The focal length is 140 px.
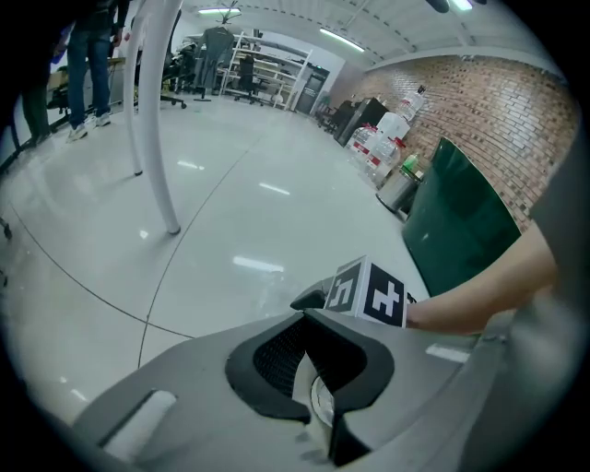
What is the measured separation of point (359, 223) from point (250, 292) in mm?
571

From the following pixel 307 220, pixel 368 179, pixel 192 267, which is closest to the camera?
pixel 192 267

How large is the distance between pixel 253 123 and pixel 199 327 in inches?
63.00

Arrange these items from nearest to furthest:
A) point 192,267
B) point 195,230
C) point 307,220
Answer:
point 192,267
point 195,230
point 307,220

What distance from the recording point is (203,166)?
1.504 ft

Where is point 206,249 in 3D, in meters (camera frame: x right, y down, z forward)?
(-0.213, 0.028, 0.289)

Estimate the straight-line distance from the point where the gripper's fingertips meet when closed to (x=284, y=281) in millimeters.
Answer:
224

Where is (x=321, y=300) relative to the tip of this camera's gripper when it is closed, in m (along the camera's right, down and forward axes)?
(0.035, 0.060, 0.127)

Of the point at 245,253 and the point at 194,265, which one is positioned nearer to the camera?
the point at 194,265

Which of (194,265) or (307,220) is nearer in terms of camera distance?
(194,265)

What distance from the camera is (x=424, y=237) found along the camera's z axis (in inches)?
22.41

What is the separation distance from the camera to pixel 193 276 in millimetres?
243

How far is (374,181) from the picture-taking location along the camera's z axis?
45.71 inches

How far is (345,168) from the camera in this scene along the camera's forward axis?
118.5cm

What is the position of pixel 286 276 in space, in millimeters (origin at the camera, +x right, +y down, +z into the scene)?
(-28, 95, 334)

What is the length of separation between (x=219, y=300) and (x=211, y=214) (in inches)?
9.29

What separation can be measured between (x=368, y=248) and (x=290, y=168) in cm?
56.6

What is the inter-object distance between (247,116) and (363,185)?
5.050 feet

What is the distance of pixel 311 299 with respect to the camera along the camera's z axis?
9.67 inches

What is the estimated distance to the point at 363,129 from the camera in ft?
3.97

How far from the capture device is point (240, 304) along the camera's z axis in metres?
0.25

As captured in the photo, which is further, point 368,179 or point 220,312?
point 368,179

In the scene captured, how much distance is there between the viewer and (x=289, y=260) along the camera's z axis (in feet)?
1.20

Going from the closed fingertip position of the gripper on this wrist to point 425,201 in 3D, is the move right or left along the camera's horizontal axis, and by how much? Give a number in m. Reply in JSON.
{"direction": "right", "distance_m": 0.669}

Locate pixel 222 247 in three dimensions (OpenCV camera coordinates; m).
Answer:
(-0.180, 0.024, 0.310)

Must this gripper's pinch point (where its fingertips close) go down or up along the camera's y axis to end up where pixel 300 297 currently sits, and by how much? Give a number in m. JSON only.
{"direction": "down", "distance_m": 0.063}

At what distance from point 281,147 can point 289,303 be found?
3.253ft
